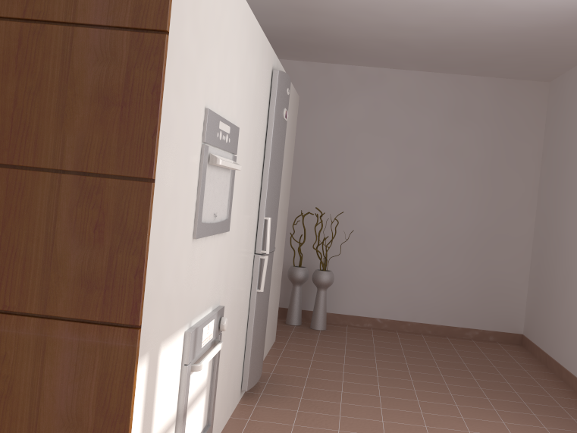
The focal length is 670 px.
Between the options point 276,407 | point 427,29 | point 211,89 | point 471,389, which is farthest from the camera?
point 427,29

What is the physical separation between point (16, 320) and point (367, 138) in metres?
4.92

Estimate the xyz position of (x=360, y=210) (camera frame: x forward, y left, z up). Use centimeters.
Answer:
(646, -70, 6)

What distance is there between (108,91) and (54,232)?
1.35 feet

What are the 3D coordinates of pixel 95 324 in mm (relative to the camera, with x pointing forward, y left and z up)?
(1851, 525, -295)

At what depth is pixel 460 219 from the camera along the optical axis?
637 cm

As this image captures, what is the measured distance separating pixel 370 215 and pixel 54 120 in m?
4.83

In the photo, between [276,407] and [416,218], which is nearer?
[276,407]

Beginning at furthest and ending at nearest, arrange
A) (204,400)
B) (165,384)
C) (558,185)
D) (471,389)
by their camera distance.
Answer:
1. (558,185)
2. (471,389)
3. (204,400)
4. (165,384)

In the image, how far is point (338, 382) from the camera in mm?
4429

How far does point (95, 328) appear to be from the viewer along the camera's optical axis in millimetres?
1852

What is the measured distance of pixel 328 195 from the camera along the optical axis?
6489 millimetres

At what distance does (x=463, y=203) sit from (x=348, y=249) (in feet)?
3.89

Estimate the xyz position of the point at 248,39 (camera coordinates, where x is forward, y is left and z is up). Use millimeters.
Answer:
(2989, 178, 788)

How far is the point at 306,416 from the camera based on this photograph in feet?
12.1

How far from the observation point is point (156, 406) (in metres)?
2.10

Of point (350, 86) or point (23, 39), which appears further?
point (350, 86)

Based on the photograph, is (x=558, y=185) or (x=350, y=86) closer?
(x=558, y=185)

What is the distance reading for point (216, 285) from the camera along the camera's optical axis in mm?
2842

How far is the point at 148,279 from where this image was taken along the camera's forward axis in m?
1.88

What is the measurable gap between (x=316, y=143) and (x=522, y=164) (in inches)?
77.6

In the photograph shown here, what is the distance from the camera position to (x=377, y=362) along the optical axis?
5072 millimetres

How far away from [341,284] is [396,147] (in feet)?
4.68
